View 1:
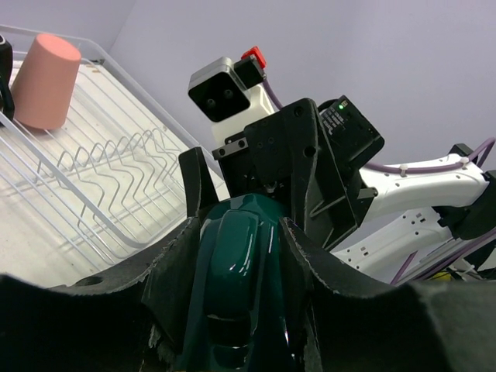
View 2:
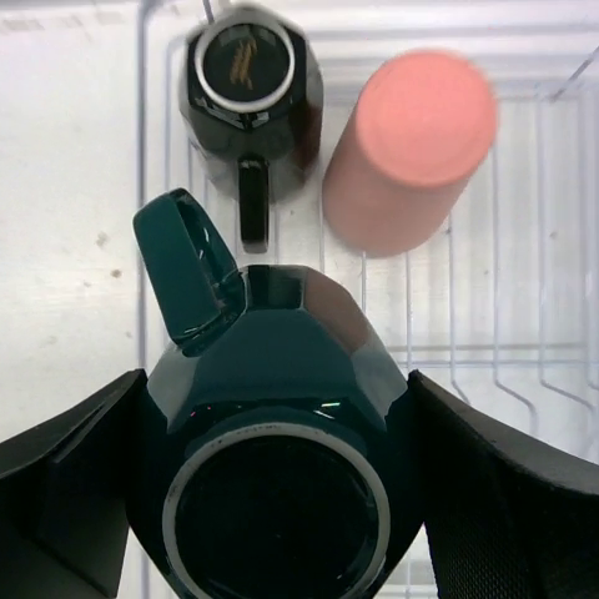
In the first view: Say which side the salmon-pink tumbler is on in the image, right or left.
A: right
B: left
B
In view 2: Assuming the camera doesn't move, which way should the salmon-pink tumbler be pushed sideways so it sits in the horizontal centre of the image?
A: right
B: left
B
